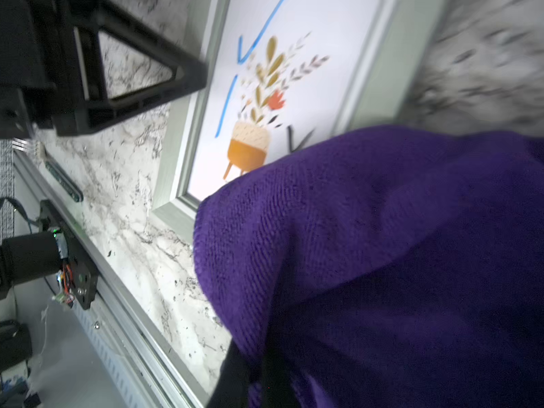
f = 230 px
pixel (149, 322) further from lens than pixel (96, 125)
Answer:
yes
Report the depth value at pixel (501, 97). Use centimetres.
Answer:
Roughly 10.1 cm from the viewpoint.
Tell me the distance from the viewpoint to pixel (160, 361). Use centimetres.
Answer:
I'd estimate 23.8 cm.
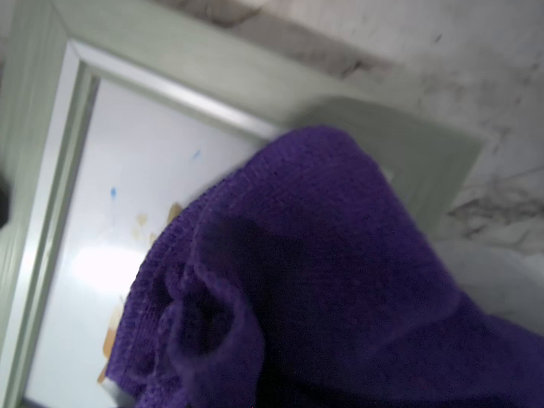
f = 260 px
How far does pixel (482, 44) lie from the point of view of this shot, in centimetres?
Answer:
Its depth is about 8.8 cm.
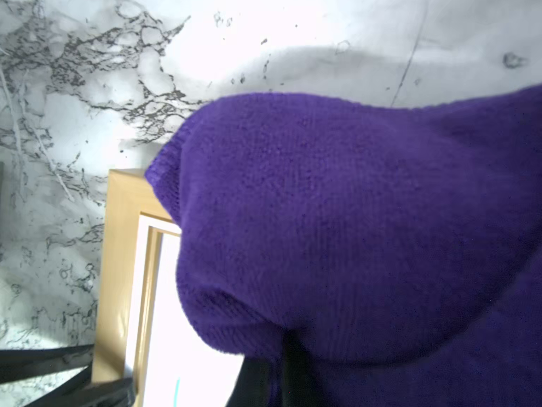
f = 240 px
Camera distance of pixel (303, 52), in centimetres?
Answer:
About 10.1 cm from the camera.
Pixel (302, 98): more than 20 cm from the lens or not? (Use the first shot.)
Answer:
no
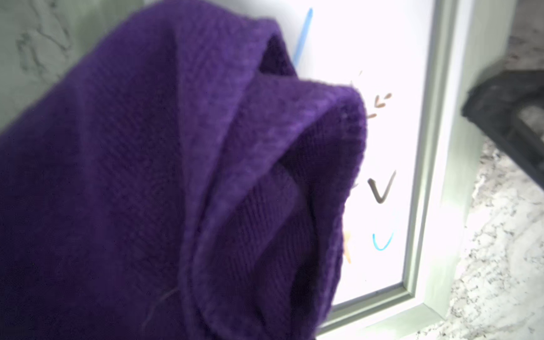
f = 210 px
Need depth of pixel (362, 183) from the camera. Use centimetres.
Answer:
Maybe 11.4 cm.
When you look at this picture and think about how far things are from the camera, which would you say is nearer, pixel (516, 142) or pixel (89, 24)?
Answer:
Looks like pixel (89, 24).
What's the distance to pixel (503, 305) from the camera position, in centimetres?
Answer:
About 20.0 cm from the camera.
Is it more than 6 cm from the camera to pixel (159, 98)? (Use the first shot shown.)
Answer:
yes
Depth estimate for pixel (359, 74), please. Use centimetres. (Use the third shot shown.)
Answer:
Roughly 9.7 cm from the viewpoint.
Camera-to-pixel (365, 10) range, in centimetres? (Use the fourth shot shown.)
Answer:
It's about 8.8 cm away.
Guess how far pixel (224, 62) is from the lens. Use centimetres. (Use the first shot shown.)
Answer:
Its depth is about 16.1 cm.
